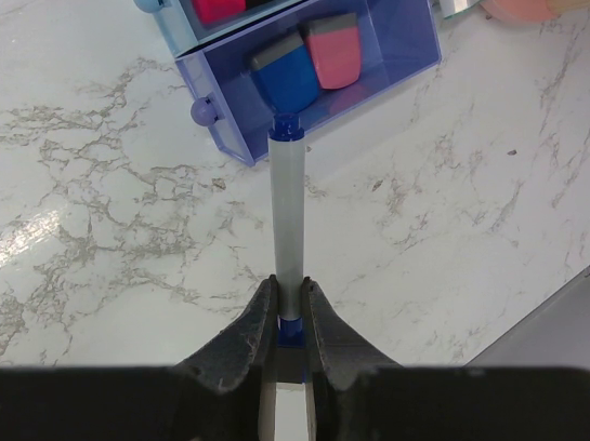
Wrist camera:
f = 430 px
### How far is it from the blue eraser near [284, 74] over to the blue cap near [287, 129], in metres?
About 0.220m.

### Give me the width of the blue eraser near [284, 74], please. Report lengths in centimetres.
Somewhere near 4.5cm.

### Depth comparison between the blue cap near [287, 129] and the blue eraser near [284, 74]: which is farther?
Farther: the blue eraser

